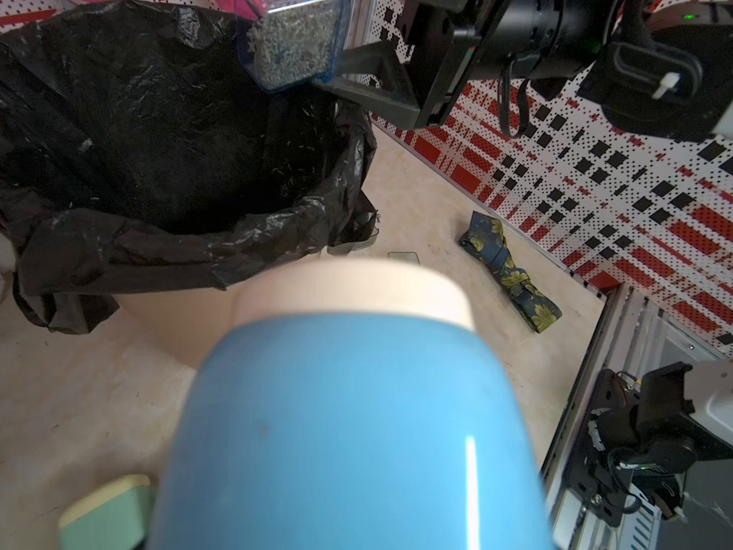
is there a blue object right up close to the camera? Yes, a blue object with a pale cream top fills the lower middle of the view.
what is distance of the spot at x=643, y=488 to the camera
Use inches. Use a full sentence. The estimated depth of the spot at x=643, y=488 from the camera is 17.4 inches.
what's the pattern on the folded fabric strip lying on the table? It has yellowish floral or leaf shapes on a dark blue-grey background.
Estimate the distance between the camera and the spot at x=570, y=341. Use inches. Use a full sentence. The distance between the lens and the spot at x=570, y=341 is 21.5 inches.
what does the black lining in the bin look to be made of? It looks like thin, crinkly plastic.
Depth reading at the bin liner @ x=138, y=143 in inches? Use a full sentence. The distance between the lens and the bin liner @ x=138, y=143 is 10.7 inches.
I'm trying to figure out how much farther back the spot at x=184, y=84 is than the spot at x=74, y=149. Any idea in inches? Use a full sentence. Depth-wise, the spot at x=184, y=84 exceeds the spot at x=74, y=149 by 2.8 inches.
